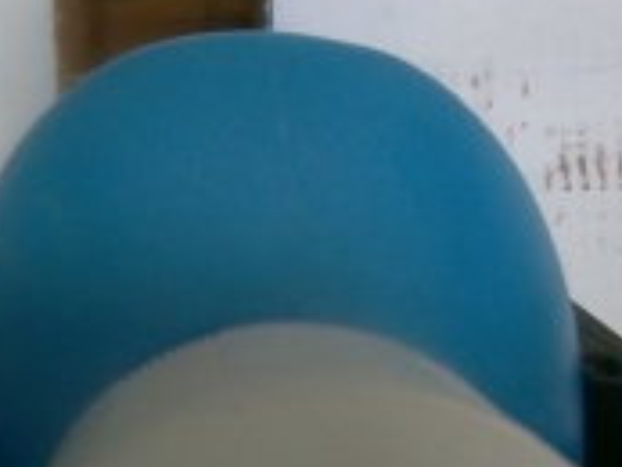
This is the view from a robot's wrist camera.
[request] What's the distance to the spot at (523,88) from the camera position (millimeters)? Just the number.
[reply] 554
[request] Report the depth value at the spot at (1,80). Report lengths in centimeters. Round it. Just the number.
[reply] 51
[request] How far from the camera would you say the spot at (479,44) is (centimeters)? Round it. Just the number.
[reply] 54
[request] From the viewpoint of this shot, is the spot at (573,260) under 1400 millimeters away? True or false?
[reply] true
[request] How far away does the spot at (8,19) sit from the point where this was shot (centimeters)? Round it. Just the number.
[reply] 51
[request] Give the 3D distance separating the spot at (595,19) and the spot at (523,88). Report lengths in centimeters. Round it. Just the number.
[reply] 6
